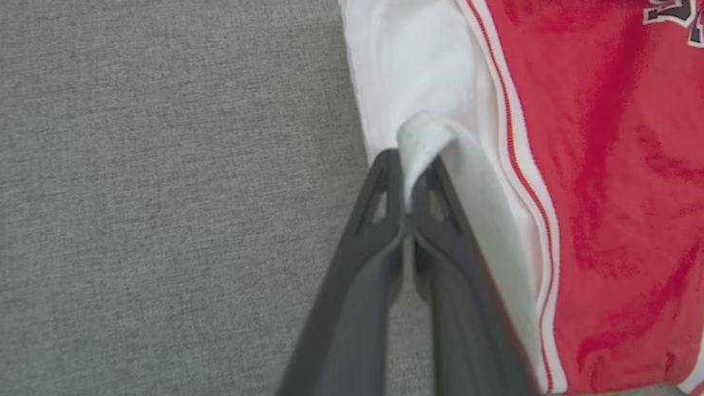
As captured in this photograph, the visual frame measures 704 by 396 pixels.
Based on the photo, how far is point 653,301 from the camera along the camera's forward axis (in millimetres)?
175

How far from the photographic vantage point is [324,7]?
0.629 feet

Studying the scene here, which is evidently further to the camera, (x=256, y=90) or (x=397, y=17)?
(x=256, y=90)

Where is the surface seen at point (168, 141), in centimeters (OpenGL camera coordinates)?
(-6.8, 2.1, -17.8)

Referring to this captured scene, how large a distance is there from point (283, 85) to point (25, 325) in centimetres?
12.0

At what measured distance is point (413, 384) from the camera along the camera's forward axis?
0.570 feet

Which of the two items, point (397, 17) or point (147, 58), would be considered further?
point (147, 58)

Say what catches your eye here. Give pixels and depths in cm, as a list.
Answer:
- white sleeve (397, 52): 15.2 cm

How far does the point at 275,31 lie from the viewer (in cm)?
18.8

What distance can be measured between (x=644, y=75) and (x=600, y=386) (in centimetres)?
12.7

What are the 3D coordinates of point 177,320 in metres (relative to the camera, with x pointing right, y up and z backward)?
(-0.059, -0.041, -0.170)

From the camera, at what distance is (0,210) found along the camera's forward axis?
0.562 feet

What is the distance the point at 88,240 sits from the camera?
17.1 centimetres

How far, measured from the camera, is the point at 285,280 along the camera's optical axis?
0.174m

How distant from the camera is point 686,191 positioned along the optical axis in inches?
7.19

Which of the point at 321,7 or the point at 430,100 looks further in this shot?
the point at 321,7

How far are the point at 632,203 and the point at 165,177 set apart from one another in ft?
0.593

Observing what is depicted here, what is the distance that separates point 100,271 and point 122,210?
0.071ft
